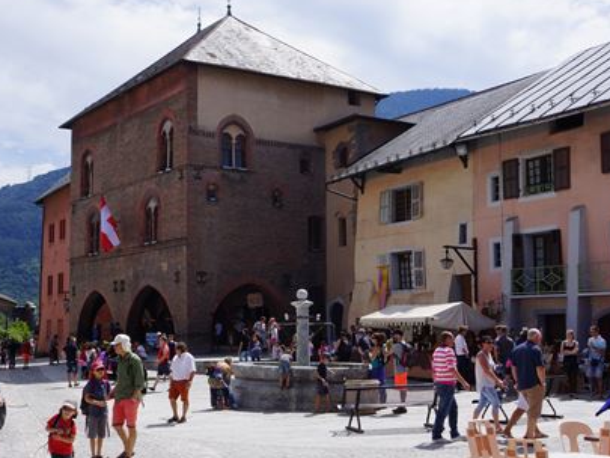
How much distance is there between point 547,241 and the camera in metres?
28.6

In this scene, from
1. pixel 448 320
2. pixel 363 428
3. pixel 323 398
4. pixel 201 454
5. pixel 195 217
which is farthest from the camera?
pixel 195 217

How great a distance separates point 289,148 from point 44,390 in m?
19.8

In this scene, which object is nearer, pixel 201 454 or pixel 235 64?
pixel 201 454

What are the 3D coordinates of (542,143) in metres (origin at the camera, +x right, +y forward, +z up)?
(7.66, 28.53, 2.74)

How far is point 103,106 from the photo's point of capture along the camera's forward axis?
48.5 m

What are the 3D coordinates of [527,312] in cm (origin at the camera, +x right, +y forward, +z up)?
(724, 2859, -272)

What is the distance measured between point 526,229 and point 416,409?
452 inches

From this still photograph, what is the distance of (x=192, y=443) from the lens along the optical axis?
13.9 metres

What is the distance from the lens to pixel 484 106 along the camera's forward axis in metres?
37.0

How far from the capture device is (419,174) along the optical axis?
34.1 meters

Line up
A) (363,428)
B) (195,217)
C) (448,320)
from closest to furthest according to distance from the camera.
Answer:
(363,428), (448,320), (195,217)

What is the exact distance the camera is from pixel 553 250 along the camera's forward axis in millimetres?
28287

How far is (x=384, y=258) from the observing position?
35.4 m

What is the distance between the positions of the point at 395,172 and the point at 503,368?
1686 centimetres

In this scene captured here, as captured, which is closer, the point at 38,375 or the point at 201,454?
the point at 201,454

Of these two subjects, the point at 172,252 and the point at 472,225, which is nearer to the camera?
the point at 472,225

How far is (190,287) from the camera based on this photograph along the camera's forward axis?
129ft

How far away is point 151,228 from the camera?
43.4m

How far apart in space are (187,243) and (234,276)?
8.99ft

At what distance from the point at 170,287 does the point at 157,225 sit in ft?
12.4

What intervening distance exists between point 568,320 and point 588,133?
225 inches

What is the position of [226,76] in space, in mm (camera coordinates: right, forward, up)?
(-3738, 41436, 7281)
